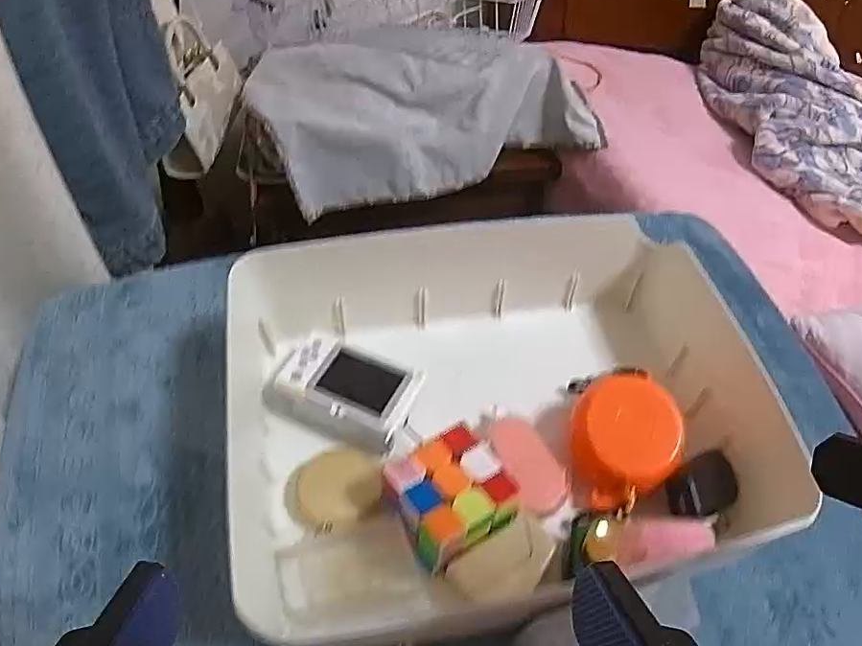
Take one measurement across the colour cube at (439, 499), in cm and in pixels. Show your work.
True size ≈ 5.8 cm
Edge pixels: (406, 522), (498, 460)
Apparent size = √((498 − 406)² + (522 − 460)²) = 111 px
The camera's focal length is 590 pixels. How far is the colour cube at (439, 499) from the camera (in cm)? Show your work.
Distance = focal length × true size / apparent size = 590 × 5.8 / 111 = 30.8 cm
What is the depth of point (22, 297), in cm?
48.1
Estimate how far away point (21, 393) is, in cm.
40.9
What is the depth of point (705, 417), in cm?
35.6
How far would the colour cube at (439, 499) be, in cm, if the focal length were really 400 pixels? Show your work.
Distance = focal length × true size / apparent size = 400 × 5.8 / 111 = 20.9 cm
